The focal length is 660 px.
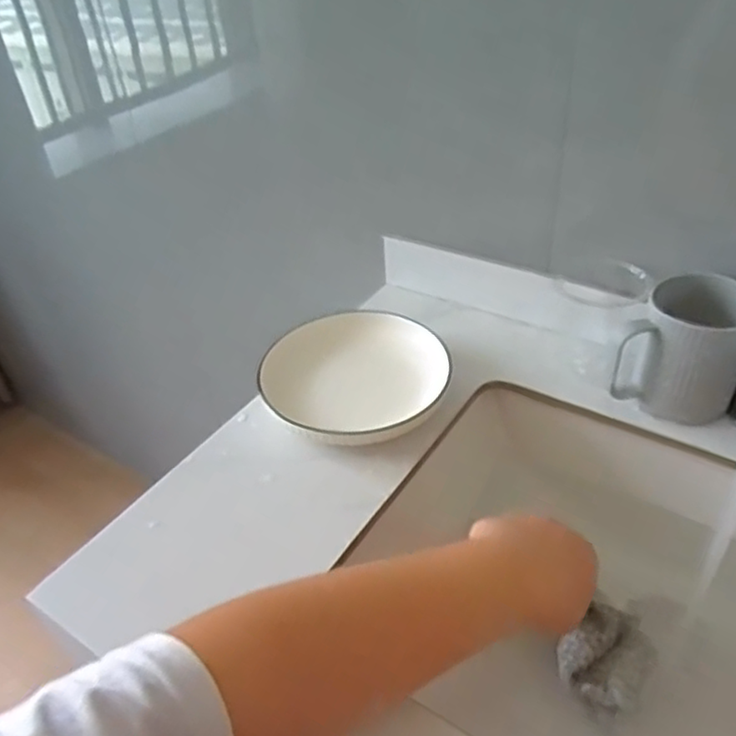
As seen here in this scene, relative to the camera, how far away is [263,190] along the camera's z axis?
244.6cm

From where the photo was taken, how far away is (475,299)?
28.69 inches

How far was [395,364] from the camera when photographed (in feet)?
2.015

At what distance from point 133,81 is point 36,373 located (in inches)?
42.25

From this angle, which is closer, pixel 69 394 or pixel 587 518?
pixel 587 518

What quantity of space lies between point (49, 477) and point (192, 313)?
68.0 cm

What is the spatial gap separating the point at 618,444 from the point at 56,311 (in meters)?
1.687

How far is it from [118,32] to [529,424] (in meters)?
2.119

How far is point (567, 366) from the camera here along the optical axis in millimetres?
638

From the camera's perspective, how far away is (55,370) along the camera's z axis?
1.887m

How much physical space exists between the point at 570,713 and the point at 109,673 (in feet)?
1.124

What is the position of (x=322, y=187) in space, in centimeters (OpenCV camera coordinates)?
(-17.6, -69.5, 253.7)

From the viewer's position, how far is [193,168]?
2.165 metres

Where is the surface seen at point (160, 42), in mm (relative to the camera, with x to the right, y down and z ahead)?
(-695, -1091, 2206)

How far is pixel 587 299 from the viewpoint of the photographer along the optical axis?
0.568 meters

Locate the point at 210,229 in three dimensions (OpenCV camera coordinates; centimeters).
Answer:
(-54.3, -47.5, 226.2)

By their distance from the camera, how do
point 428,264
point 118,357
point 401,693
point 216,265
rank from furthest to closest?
point 216,265 → point 118,357 → point 428,264 → point 401,693

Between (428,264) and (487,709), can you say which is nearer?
(487,709)

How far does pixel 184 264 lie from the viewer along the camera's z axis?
219.2 centimetres

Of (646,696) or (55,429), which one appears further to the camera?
(55,429)

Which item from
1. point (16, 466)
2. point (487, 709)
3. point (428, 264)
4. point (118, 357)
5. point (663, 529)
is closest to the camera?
point (487, 709)

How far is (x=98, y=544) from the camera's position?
1.659ft

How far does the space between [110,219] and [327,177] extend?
0.902 m
